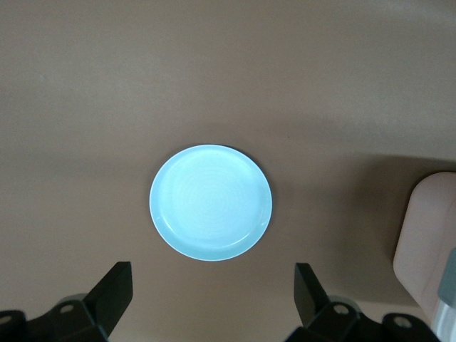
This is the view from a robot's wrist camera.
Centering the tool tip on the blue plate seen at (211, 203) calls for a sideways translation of 2 cm left.
